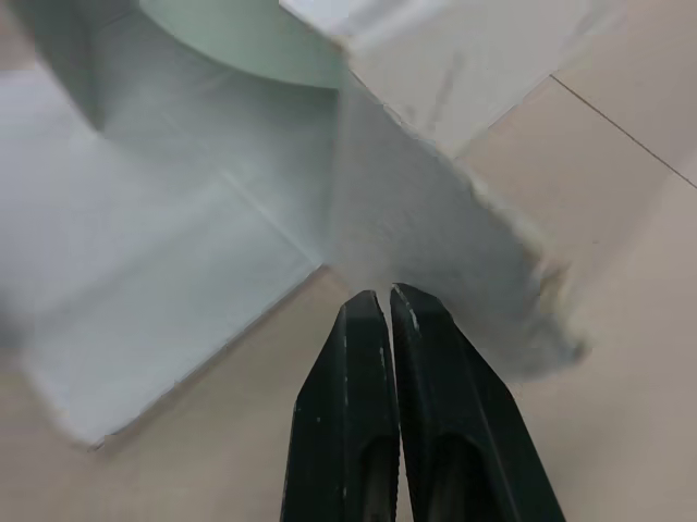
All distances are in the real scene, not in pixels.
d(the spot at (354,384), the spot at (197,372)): 4 in
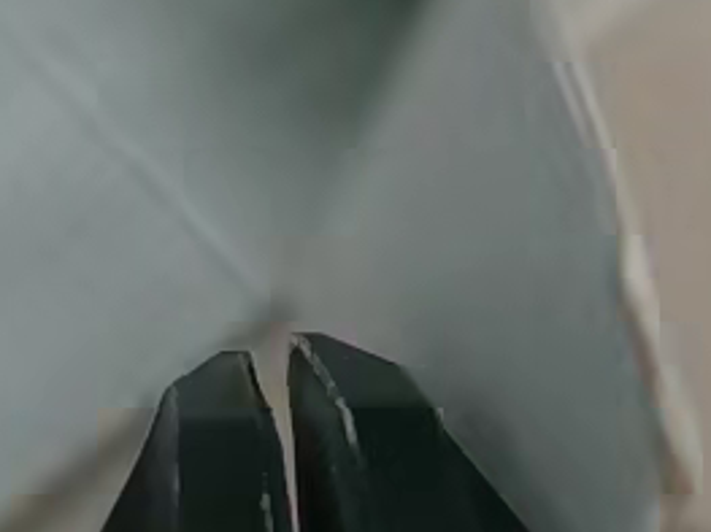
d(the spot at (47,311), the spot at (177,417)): 3 in
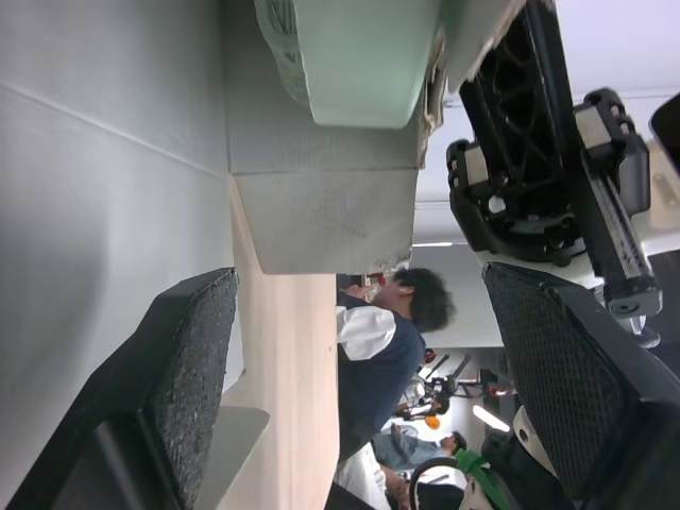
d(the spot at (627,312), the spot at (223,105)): 7 in
